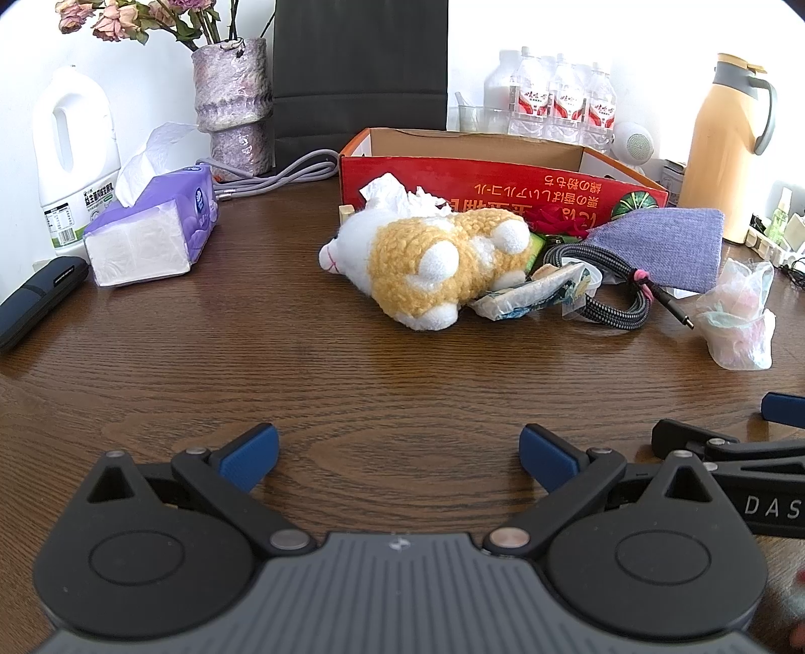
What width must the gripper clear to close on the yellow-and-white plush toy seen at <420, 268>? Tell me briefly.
5.9 centimeters
